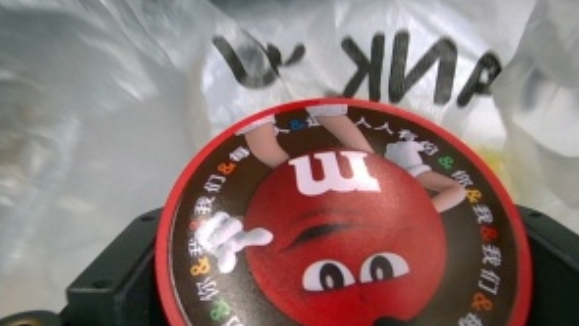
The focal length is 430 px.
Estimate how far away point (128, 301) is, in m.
0.06
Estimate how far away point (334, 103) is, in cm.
7.9
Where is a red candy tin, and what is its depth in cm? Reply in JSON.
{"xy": [342, 258], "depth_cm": 6.0}
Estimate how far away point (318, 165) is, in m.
0.07
